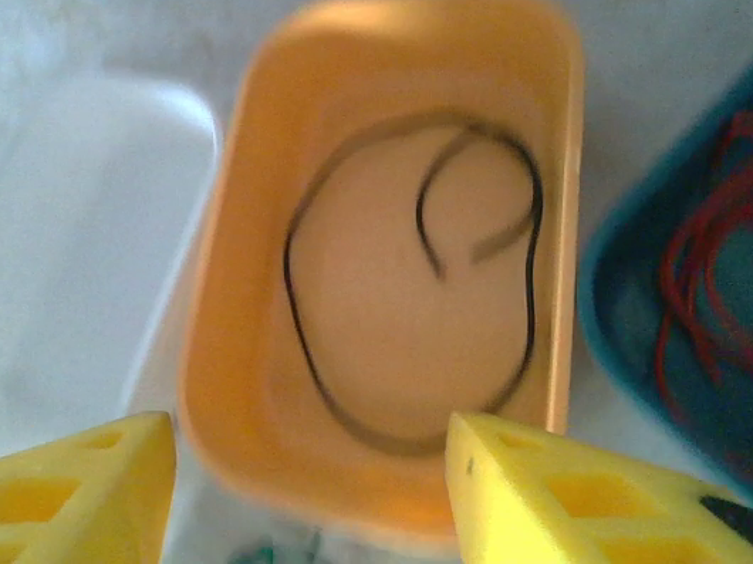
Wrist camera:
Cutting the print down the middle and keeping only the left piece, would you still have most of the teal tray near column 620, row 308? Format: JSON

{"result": "no"}

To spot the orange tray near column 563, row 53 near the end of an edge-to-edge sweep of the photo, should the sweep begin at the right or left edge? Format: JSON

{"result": "left"}

